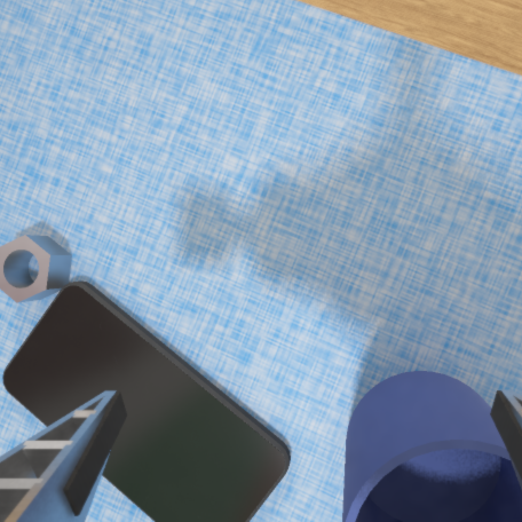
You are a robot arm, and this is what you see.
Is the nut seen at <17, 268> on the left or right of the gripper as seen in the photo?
Left.
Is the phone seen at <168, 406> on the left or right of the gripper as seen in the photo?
Left.
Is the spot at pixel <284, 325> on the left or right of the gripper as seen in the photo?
Left.
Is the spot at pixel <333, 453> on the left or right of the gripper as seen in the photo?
Right.
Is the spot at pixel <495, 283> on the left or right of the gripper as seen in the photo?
Right.
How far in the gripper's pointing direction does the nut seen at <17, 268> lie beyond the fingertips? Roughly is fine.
11 centimeters.
